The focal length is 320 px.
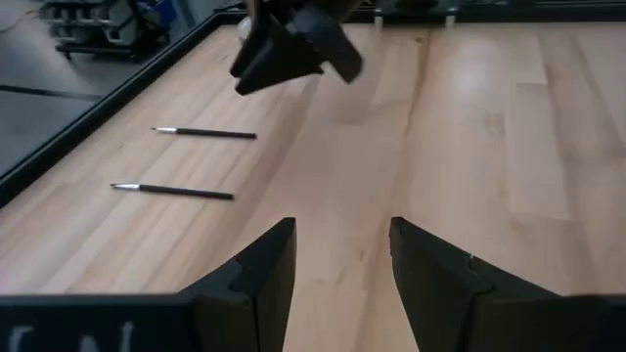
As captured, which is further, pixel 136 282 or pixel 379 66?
pixel 379 66

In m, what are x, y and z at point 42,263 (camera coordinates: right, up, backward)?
(-0.239, -0.074, -0.274)

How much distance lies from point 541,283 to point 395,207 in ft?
0.36

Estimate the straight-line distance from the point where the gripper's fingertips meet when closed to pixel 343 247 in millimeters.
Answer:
140

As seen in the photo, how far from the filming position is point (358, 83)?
1.310 ft

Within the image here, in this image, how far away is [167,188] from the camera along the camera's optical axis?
0.32 metres

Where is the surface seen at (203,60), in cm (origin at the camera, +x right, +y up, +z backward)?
(-18.0, 19.2, -50.9)

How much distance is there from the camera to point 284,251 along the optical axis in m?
0.08

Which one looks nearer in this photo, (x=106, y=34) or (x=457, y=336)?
(x=457, y=336)

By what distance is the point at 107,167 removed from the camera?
35.4cm

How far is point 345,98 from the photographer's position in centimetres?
38.1

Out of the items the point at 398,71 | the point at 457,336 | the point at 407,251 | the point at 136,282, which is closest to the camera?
the point at 457,336

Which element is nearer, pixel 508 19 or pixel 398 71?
pixel 398 71

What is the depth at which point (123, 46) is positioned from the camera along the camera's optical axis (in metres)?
2.56

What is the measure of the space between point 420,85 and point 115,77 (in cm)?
286.3

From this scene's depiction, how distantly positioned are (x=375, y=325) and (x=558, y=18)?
0.49 metres

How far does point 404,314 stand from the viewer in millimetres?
206

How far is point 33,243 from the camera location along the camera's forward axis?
0.957 feet

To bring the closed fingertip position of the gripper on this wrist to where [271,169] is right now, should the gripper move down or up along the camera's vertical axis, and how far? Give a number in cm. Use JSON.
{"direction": "up", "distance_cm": 2.8}

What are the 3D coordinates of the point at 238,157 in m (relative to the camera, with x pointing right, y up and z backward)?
(-0.082, 0.022, -0.335)

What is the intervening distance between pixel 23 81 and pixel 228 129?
3.47 metres

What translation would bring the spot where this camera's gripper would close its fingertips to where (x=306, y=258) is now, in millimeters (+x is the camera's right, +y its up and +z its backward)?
(-17, -42, -133)

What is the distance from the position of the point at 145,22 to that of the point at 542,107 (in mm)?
3105

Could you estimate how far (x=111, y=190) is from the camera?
12.87 inches

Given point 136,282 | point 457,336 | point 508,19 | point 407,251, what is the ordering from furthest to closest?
point 508,19, point 136,282, point 407,251, point 457,336

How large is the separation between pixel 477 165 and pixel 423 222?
0.08 metres

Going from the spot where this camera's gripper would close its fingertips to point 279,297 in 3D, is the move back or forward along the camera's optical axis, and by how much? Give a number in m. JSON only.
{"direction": "back", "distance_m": 0.032}
